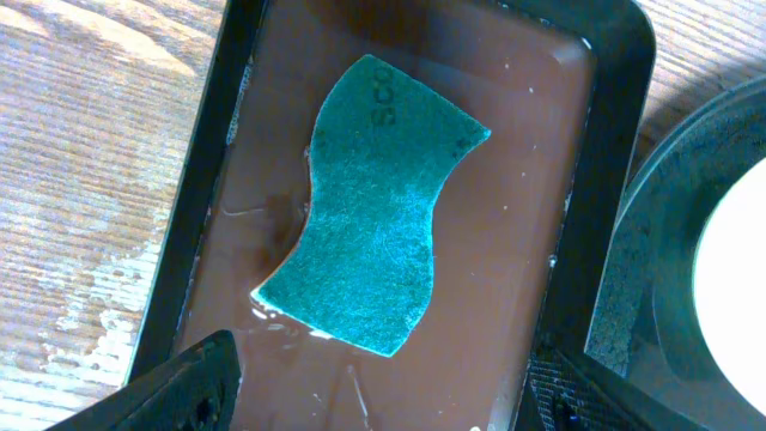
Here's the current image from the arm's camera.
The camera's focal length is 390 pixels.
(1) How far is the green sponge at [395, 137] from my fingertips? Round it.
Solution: About 10 cm.
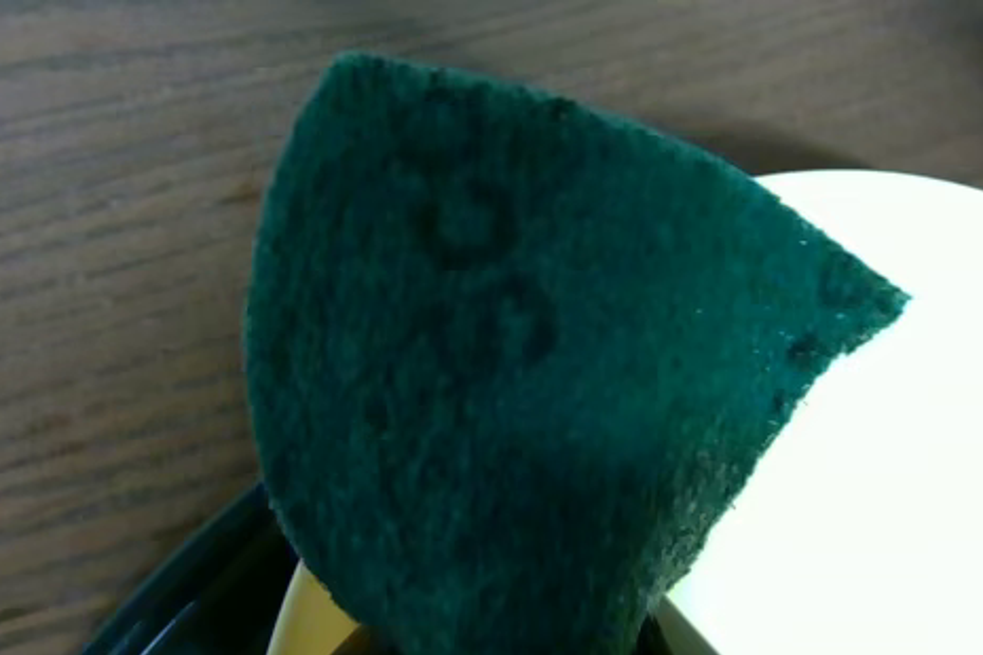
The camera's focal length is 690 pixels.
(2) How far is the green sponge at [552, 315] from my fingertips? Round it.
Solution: About 5 cm.
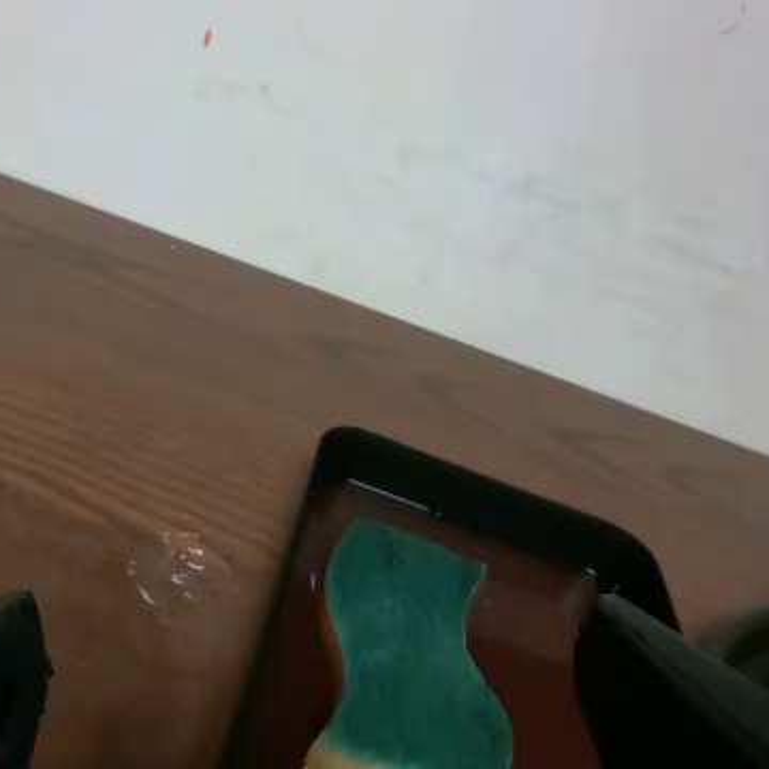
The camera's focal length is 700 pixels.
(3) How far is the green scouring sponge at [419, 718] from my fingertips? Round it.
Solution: About 18 cm.
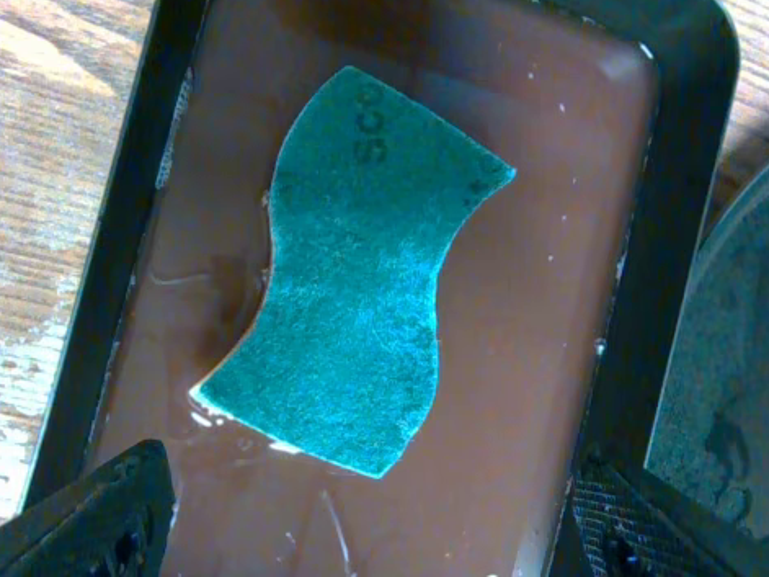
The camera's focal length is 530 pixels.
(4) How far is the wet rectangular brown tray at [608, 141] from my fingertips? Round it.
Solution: About 17 cm.
